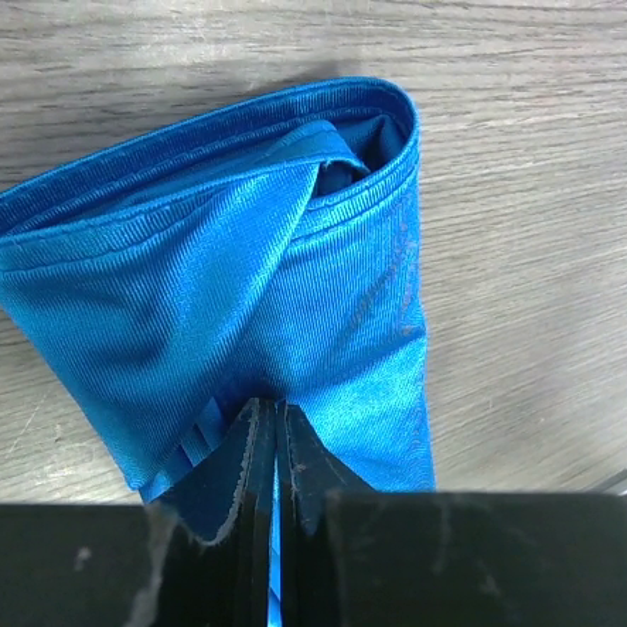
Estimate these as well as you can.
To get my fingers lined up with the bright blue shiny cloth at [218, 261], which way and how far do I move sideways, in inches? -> 0.4 inches left.
